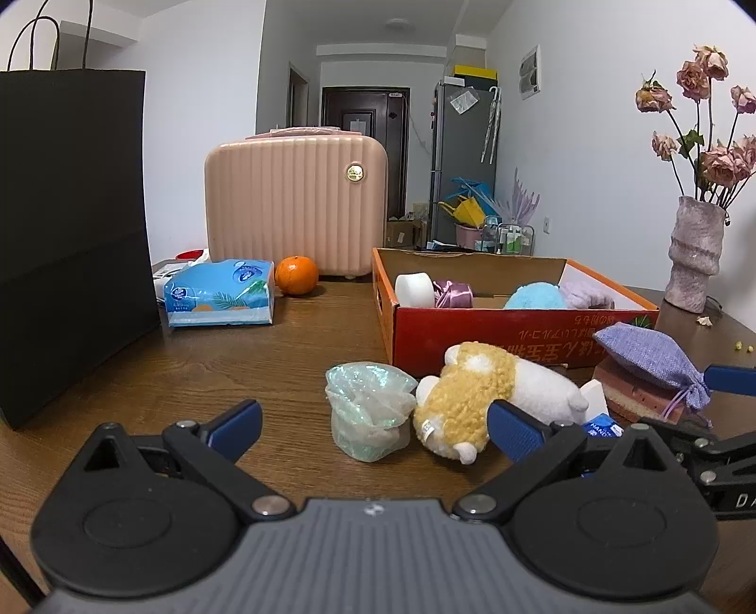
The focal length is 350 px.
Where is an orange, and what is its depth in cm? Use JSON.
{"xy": [296, 275], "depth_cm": 49.1}
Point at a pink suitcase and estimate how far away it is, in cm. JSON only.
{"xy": [296, 203], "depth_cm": 52.3}
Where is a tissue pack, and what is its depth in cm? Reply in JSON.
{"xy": [220, 293], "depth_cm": 38.4}
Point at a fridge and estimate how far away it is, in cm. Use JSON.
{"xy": [463, 161], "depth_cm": 281.3}
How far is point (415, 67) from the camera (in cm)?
383.7
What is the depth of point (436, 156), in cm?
284.3
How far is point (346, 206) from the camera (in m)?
0.524
